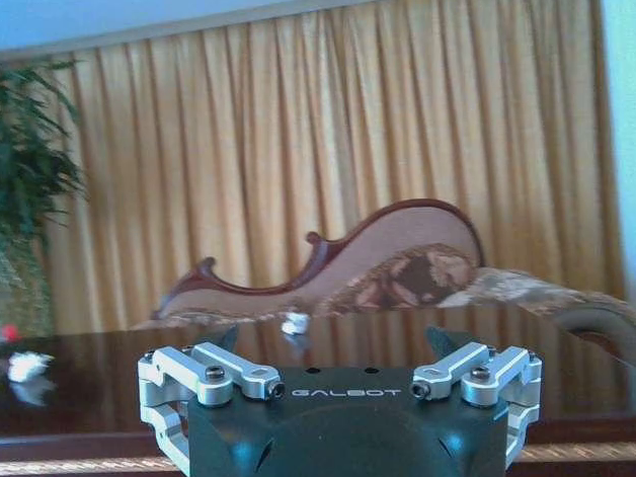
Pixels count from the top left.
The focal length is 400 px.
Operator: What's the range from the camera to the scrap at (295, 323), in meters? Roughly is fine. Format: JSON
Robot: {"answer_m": 0.68}
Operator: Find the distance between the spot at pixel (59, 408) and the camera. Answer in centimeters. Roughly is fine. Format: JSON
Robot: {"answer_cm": 47}
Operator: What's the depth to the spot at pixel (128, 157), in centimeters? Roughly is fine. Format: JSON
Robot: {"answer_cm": 262}
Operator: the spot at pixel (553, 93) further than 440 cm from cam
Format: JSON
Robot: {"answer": false}
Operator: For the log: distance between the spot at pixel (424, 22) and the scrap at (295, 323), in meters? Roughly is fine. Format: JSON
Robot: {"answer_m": 2.41}
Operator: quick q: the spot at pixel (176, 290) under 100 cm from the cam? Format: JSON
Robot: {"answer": false}
